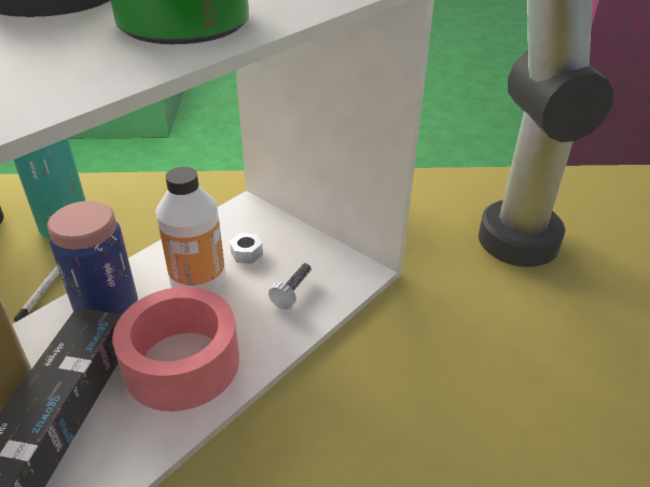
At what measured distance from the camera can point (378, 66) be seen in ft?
1.798

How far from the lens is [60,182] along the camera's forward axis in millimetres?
673

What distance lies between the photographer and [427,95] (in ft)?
8.982

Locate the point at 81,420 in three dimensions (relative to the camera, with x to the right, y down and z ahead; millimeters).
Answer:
(-204, 148, 513)

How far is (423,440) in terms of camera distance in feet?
1.694

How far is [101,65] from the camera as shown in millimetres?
340

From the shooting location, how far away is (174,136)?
2.422 m

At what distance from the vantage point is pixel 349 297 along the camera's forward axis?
63.7 centimetres

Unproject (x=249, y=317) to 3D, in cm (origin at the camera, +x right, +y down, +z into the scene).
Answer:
(-7.6, 7.4, 61.4)

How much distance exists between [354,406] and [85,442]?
0.743ft

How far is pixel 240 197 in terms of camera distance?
77.7 cm

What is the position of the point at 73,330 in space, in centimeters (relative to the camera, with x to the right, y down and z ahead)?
(-22.3, 7.7, 54.3)

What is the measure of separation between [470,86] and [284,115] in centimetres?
234.0

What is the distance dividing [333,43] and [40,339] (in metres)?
0.399

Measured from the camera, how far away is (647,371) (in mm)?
576

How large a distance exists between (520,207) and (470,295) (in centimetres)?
11.3
